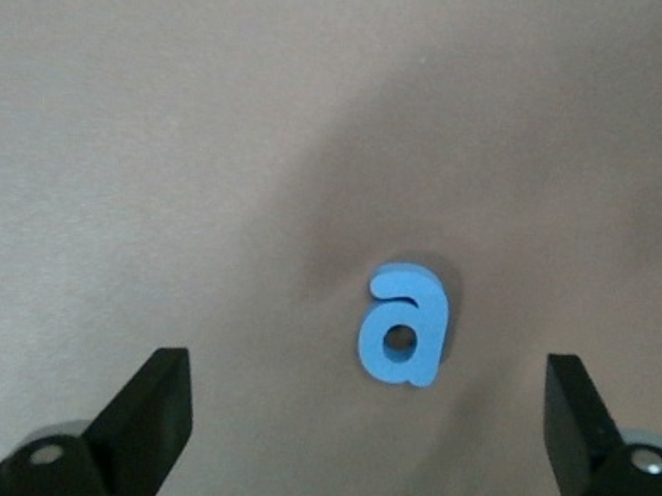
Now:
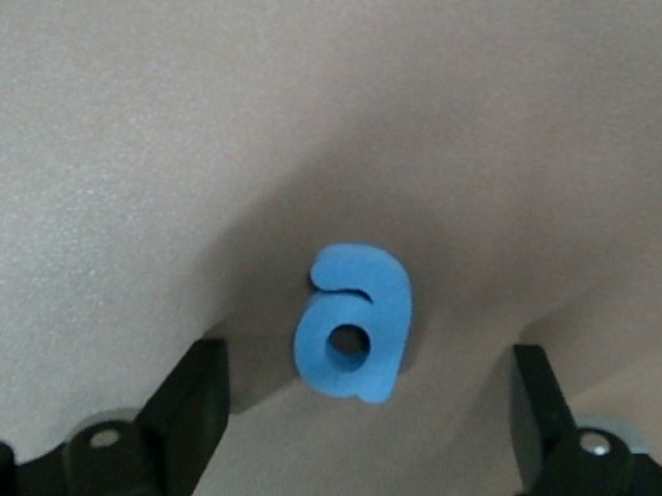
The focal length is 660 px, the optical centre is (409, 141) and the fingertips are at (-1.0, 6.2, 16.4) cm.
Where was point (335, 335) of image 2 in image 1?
[390, 333]
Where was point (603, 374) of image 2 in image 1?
[608, 359]
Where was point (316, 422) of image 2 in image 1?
[375, 403]
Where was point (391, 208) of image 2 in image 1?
[427, 228]
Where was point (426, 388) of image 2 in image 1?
[463, 373]
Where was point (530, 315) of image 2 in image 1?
[545, 311]
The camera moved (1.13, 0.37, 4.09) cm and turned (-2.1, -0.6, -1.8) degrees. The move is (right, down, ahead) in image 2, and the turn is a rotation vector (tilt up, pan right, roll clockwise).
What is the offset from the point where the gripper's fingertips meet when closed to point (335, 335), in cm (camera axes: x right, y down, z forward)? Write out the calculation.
In image 1: (390, 333)
Lens distortion: small
With the camera's turn undone = (390, 333) rotated by (2.1, 0.6, 1.8) degrees = (391, 306)
Parallax in x = 391 - 335 = 56 px
Pixels from centre = 391 - 409 = -18 px
Depth = (focal length * move right - pixels from centre * move ahead) / parallax = (660 * 1.13 - (-18) * 4.09) / 56 = (745.8 - (-73.62)) / 56 = 819.42 / 56 = 14.6 cm
Right of the camera = (x - centre x) * depth / focal length = (335 - 409) * 14.6 / 660 = -1.6 cm
Down from the camera = (y - centre y) * depth / focal length = (335 - 141) * 14.6 / 660 = 4.3 cm
From the fingertips = (right, down, depth) - fingertips = (-1.6, 4.3, 14.6) - (-1.0, 6.2, 16.4) = (-0.6, -1.9, -1.8) cm
Between the fingers? no
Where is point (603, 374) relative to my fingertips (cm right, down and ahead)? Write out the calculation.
In image 1: (608, 359)
Lens distortion: small
With the camera's turn undone = (608, 359) rotated by (2.1, 0.6, 1.8) degrees = (607, 339)
Parallax in y = 339 - 374 = -35 px
Pixels from centre = 339 - 141 = 198 px
Depth = (focal length * move down - pixels from centre * move ahead) / parallax = (660 * 0.37 - 198 * 4.09) / (-35) = (244.2 - 809.82) / (-35) = -565.62 / (-35) = 16.2 cm
Right of the camera = (x - centre x) * depth / focal length = (603 - 409) * 16.2 / 660 = 4.8 cm
Down from the camera = (y - centre y) * depth / focal length = (374 - 141) * 16.2 / 660 = 5.7 cm
From the fingertips = (right, down, depth) - fingertips = (4.8, 5.7, 16.2) - (-1.0, 6.2, 16.4) = (5.8, -0.5, -0.2) cm
Between the fingers? no
